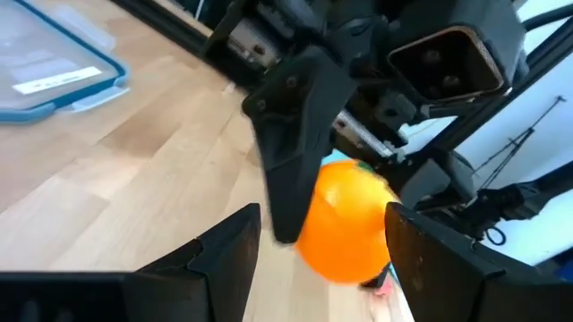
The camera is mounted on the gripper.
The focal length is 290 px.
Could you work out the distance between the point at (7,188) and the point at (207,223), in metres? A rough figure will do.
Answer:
0.15 m
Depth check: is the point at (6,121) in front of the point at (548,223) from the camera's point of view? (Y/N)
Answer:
Y
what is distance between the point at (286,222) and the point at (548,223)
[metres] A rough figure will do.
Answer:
3.24 m
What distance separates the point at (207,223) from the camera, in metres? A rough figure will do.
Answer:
0.29 m
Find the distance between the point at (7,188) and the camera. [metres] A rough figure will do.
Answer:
0.21 m
